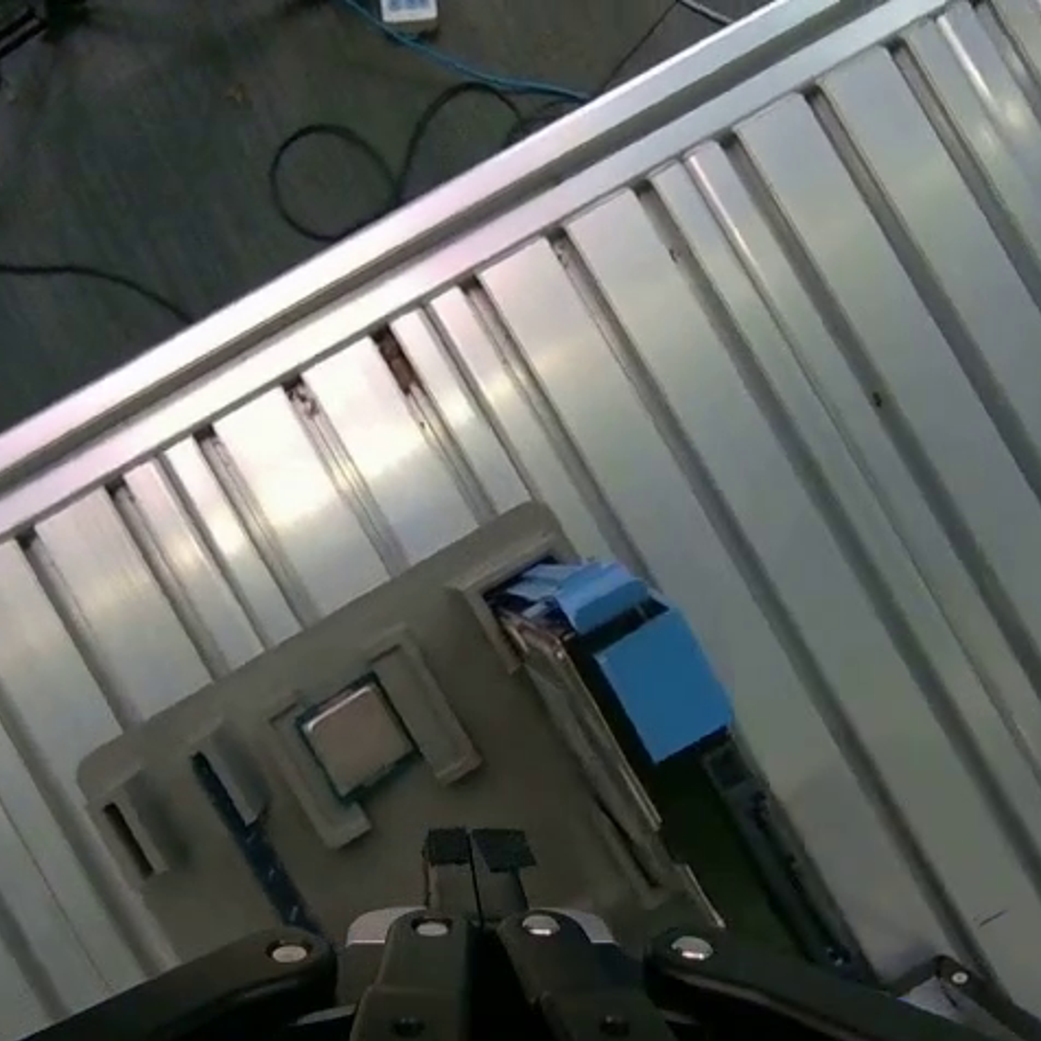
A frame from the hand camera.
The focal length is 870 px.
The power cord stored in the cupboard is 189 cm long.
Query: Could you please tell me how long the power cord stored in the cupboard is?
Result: It is 189 cm long.
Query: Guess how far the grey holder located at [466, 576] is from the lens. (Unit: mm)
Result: around 322 mm
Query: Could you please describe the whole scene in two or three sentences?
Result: A black gripper reaches in from the bottom edge over a grey holder resting on a shiny, grooved metal surface. The holder has several raised slots, with a square metal-topped chip in the middle, a dark strip on the left and a larger item with blue parts on the right. Beyond the metal edge, a dark floor with some loose cables can be seen.
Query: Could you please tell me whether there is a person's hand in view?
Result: No, there is no hand in view.
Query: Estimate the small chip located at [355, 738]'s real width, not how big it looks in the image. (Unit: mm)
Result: around 31 mm
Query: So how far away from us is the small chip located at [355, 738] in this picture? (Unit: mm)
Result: around 318 mm
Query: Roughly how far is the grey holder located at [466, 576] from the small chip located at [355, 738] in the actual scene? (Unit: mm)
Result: around 72 mm
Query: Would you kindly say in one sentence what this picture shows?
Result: It shows a black gripper above a grey holder containing what look like computer parts, set on a ridged metal surface.
